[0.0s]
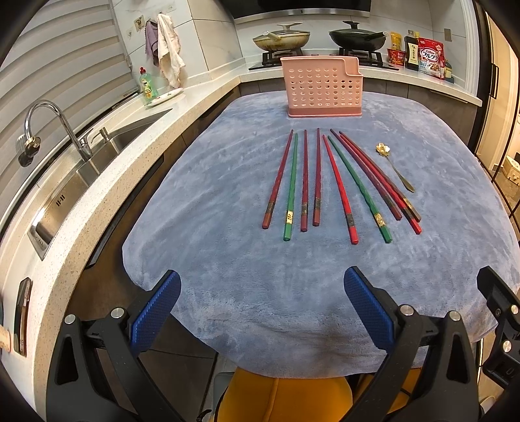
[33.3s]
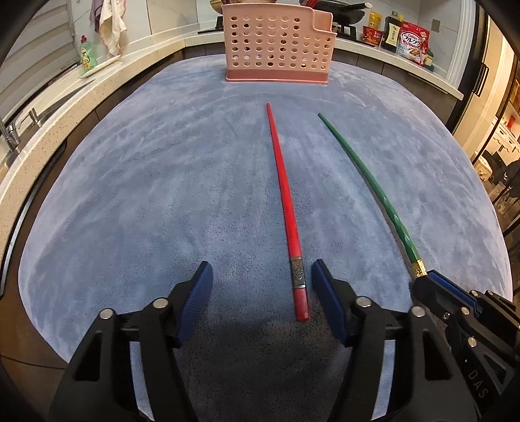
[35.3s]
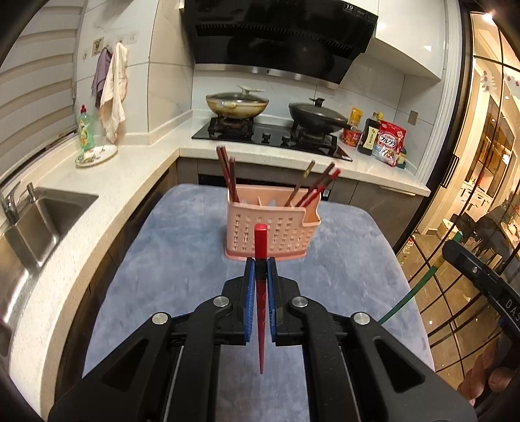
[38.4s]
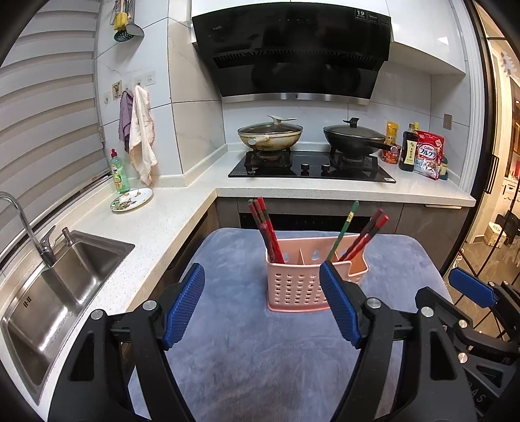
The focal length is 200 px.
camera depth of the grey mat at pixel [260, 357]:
283 mm
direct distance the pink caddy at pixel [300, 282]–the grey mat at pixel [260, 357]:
158 mm
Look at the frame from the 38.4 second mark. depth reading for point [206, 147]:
991 mm
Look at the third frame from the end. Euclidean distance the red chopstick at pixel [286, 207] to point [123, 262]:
128 mm
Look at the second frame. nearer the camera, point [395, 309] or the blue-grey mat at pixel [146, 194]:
point [395, 309]
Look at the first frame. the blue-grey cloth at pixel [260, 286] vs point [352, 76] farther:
point [352, 76]
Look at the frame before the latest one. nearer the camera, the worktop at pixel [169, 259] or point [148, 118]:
the worktop at pixel [169, 259]
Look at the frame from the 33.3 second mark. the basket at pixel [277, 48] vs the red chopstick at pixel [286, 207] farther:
the basket
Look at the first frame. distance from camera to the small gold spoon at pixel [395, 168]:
269 mm
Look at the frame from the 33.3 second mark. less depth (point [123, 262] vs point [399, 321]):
point [399, 321]
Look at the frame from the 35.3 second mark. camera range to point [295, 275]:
408 mm
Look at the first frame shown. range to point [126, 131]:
612 mm
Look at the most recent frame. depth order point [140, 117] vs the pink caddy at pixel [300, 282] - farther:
point [140, 117]
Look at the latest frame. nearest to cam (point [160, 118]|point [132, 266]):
point [132, 266]
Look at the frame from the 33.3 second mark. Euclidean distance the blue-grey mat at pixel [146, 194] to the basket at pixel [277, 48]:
286 mm
